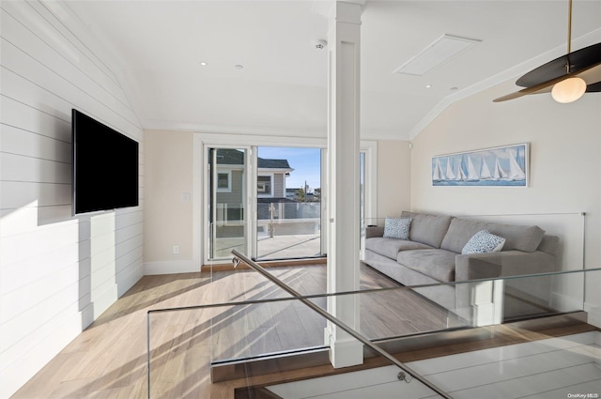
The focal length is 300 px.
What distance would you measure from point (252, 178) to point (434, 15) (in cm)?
315

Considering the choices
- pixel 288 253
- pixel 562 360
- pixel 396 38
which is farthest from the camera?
pixel 288 253

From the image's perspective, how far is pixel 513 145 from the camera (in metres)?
3.33

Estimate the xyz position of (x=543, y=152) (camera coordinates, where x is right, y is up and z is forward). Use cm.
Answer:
(247, 48, 304)

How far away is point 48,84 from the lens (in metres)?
2.16

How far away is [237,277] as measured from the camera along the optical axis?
2.62 m

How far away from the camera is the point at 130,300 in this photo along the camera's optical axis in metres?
3.34

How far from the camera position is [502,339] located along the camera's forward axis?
5.29 feet

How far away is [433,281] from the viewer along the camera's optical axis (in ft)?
9.82

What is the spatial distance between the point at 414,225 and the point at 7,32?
4.31 metres

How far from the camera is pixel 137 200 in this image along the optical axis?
3633mm

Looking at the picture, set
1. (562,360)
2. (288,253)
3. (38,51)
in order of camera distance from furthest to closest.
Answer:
(288,253) > (38,51) > (562,360)

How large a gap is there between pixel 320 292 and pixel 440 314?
1071 mm

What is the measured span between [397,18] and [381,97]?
6.27 feet

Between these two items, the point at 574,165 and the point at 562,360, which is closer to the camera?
the point at 562,360

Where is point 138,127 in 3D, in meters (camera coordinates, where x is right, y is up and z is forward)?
(-2.19, 0.98, 4.05)

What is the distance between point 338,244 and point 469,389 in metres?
1.03

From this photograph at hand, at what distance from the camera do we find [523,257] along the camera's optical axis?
2814mm

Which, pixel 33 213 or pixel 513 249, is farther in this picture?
pixel 513 249

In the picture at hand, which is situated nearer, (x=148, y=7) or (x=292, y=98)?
(x=148, y=7)

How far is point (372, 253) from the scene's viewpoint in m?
2.96

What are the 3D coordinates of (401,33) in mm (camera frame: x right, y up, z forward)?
(850, 1399, 2523)

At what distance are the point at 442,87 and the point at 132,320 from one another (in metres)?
4.42
